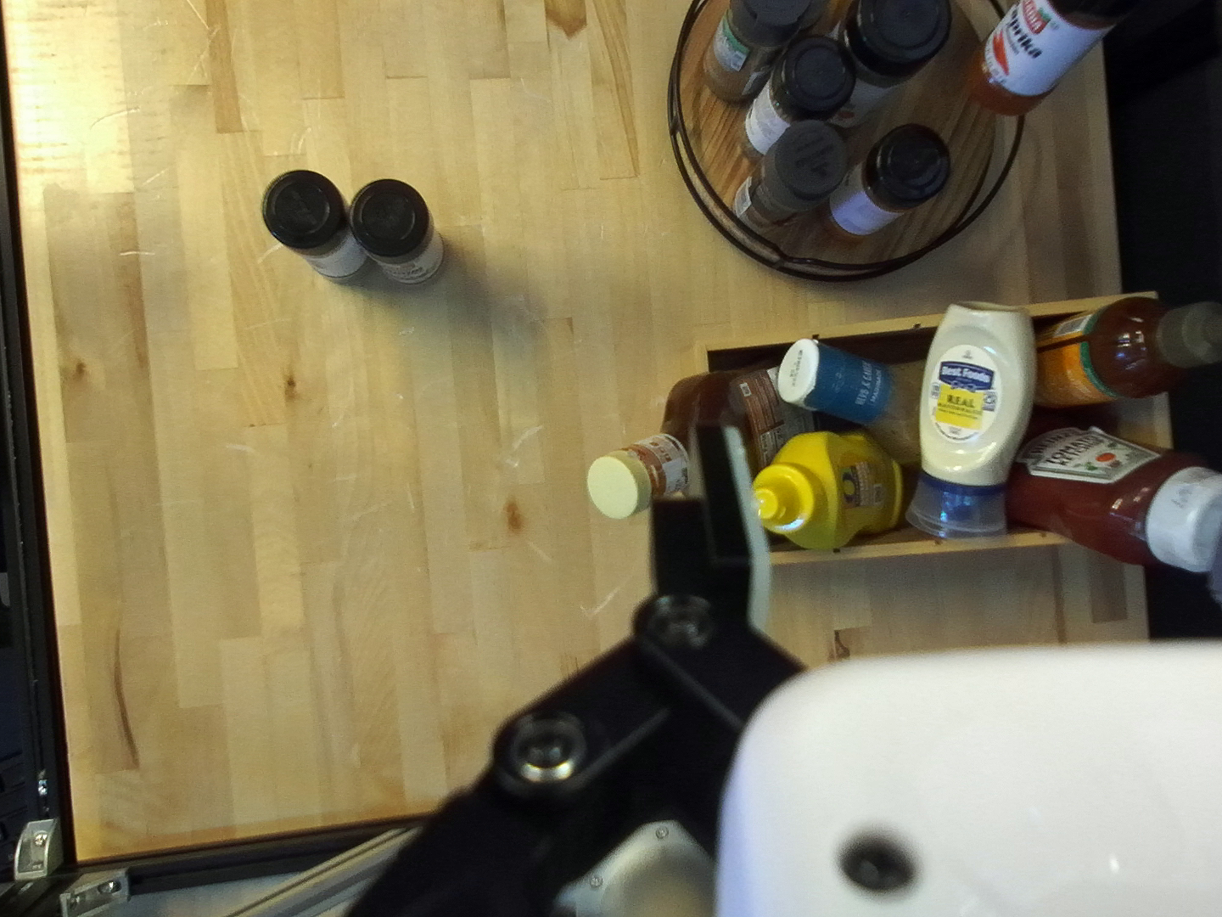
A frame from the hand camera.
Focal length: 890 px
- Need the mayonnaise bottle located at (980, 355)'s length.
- around 138 mm
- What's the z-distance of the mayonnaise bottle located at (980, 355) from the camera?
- around 509 mm
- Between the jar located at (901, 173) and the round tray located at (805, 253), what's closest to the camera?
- the jar
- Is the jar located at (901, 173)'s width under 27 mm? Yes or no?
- no
